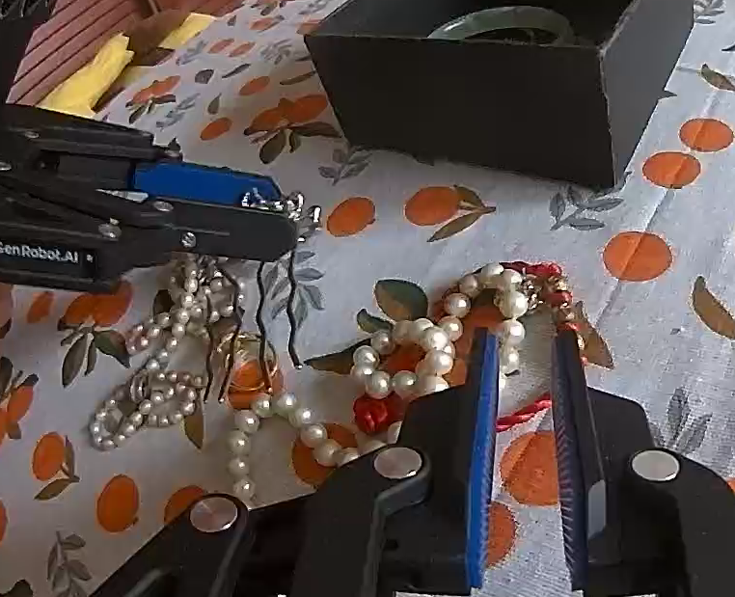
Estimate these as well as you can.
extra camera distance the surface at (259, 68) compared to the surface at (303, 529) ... 0.28 meters
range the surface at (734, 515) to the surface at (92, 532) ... 0.19 meters
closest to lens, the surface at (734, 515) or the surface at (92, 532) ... the surface at (734, 515)
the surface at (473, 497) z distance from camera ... 0.08 meters
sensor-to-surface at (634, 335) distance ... 0.15 meters
